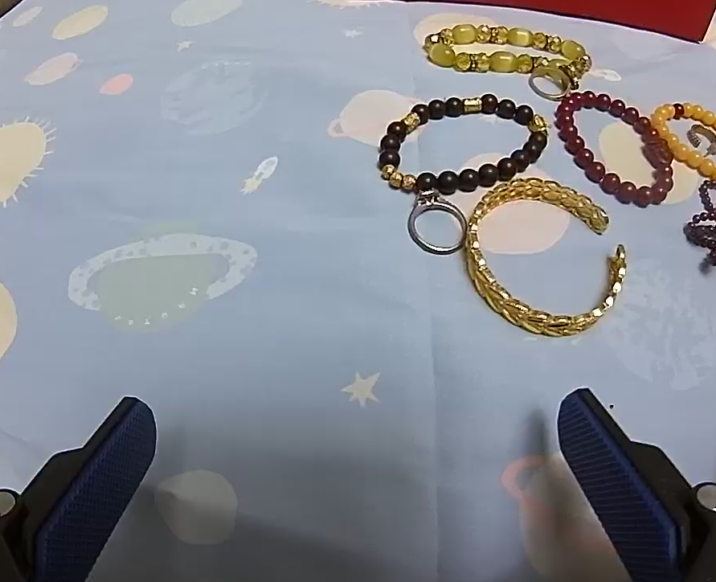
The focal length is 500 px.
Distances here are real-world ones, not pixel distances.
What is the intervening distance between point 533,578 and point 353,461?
0.194ft

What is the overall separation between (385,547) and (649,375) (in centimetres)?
9.5

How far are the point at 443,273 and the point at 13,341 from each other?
0.514 feet

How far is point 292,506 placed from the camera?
0.122 m

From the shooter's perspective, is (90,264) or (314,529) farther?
(90,264)

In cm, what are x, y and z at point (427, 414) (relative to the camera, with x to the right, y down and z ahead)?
(1.9, 3.4, 13.4)

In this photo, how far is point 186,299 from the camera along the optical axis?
158 mm

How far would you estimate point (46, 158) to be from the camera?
19.6cm

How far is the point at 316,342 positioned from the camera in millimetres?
147

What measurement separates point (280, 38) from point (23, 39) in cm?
21.7

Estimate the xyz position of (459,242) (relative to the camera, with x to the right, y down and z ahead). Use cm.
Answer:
(3.4, -1.6, 16.2)

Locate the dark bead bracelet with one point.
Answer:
(463, 144)

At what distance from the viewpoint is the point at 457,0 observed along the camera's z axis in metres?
0.250

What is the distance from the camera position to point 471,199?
0.569 ft

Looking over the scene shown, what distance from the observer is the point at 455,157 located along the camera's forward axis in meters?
0.183

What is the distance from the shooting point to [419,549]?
115mm

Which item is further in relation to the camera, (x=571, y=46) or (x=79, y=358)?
(x=571, y=46)

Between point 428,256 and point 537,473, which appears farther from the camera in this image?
point 428,256
